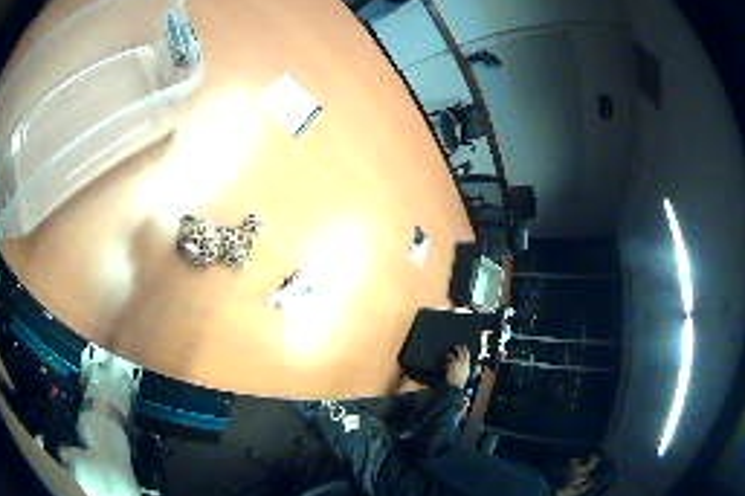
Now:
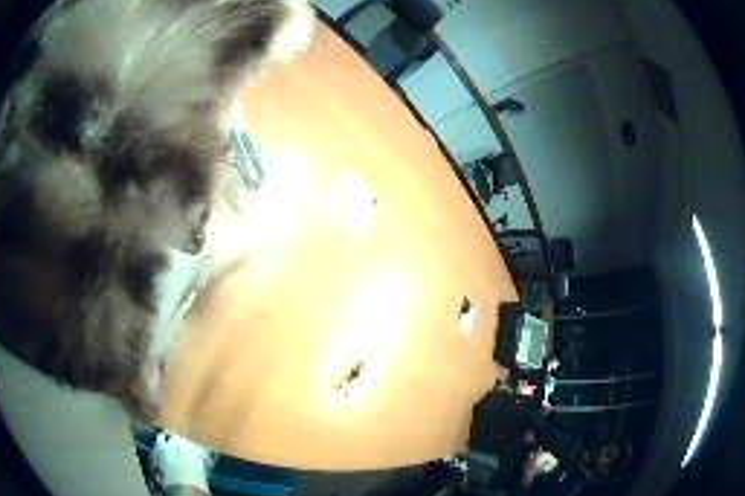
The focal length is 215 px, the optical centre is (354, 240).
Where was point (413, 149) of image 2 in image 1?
[368, 71]
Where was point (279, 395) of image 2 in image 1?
[201, 299]
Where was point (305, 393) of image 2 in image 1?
[231, 298]
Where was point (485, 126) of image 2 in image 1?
[457, 76]
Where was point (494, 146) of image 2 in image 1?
[464, 97]
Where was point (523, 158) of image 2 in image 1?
[493, 111]
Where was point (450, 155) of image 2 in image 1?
[419, 101]
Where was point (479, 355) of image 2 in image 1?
[433, 289]
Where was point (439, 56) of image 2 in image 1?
[416, 2]
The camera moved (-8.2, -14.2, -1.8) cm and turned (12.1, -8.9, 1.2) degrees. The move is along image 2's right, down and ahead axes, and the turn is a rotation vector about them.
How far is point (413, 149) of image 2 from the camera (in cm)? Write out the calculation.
Same point in image 1: (368, 71)
Lens distortion: too large to triangulate
Estimated depth ≈ 93.7 cm
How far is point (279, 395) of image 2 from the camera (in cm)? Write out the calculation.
Same point in image 1: (201, 299)
Lens distortion: too large to triangulate
Estimated depth ≈ 40.2 cm
